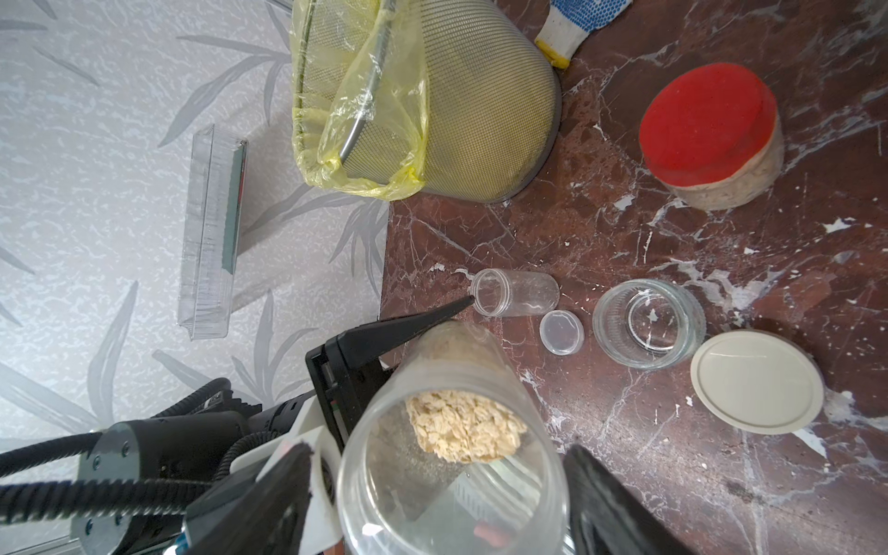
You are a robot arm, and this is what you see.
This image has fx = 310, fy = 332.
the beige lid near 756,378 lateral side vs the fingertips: right
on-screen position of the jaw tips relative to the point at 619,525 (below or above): above
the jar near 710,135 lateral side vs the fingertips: right
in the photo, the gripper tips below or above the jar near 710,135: below
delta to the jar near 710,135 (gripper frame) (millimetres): right: 179, up: 75, forward: 160
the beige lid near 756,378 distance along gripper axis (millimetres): 139
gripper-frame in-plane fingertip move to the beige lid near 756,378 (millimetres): right: 270, down: 98
